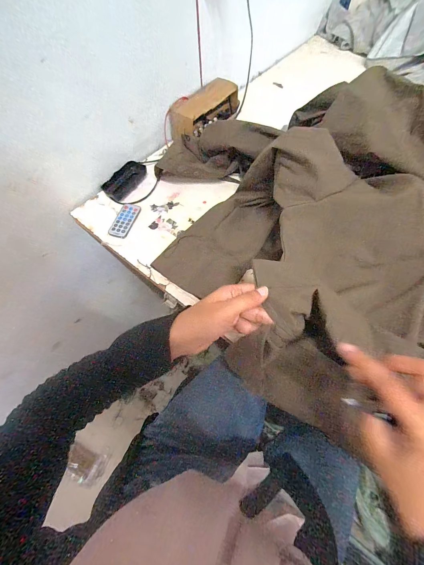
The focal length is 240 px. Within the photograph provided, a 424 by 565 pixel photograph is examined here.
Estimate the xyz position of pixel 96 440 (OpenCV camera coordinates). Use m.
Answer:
(-0.446, 0.612, 0.948)

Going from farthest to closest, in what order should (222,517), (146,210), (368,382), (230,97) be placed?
(230,97) > (146,210) > (222,517) > (368,382)

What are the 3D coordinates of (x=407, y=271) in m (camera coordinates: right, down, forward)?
(0.281, -0.016, 0.352)

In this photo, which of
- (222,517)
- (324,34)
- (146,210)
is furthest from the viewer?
(324,34)

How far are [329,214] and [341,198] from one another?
2.8 centimetres

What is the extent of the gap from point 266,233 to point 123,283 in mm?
601

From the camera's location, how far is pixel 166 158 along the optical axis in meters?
0.501

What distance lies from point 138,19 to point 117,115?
6.61 inches

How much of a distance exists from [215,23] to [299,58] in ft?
1.309

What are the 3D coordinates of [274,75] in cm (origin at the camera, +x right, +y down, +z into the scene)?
(19.1, -63.2, 74.7)

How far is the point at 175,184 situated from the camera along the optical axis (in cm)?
55.4

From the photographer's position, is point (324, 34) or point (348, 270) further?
point (324, 34)

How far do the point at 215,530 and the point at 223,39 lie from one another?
870 mm

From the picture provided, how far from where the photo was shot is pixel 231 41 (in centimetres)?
59.4

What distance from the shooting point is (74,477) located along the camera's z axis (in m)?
0.897

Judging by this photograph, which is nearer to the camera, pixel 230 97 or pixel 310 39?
pixel 230 97

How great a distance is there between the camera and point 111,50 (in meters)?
0.452

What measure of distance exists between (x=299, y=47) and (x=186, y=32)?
0.500 m

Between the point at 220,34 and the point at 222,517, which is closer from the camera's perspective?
the point at 222,517

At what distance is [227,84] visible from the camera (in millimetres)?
590

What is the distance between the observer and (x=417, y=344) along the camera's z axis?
339 mm

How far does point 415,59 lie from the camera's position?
2.082ft

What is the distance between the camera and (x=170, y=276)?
444mm
